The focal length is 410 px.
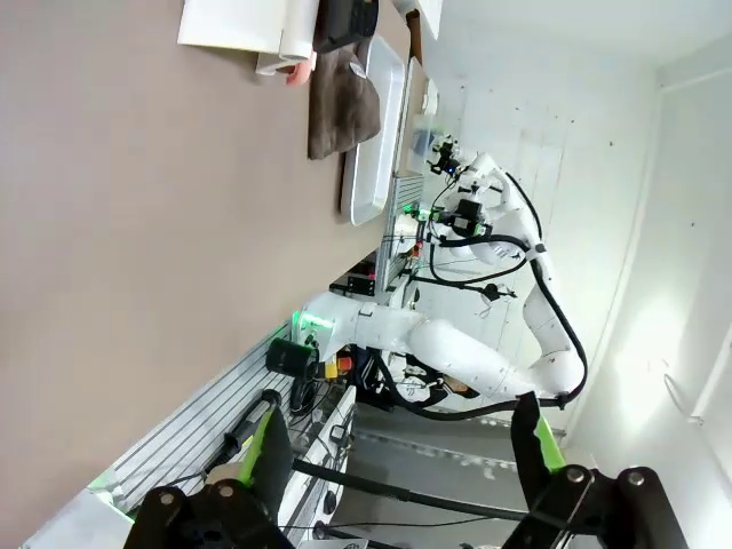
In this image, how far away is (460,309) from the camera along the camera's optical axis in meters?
3.799

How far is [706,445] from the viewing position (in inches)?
60.17

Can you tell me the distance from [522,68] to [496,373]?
10.836 ft

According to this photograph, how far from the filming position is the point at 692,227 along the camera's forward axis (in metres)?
2.174

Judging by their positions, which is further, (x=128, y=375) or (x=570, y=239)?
(x=570, y=239)

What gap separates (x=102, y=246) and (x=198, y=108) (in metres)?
0.147

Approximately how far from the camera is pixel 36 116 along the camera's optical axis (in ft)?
0.565

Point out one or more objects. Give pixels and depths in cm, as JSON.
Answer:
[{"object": "cloth", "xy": [344, 102], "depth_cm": 57.4}]

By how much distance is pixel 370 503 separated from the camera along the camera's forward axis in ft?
10.613

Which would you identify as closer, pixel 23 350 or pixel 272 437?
pixel 272 437

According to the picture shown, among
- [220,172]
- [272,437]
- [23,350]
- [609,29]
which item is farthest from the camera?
[609,29]

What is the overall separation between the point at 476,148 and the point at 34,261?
3.714 meters

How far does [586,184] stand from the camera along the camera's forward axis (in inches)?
128.93

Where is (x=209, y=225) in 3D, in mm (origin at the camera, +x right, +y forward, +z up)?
(-150, 379, 53)

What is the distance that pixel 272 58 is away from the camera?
36.1cm

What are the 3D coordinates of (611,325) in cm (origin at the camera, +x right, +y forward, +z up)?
(226.3, 336.4, -41.1)

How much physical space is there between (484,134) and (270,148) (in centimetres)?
342.9

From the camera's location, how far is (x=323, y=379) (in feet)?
3.828
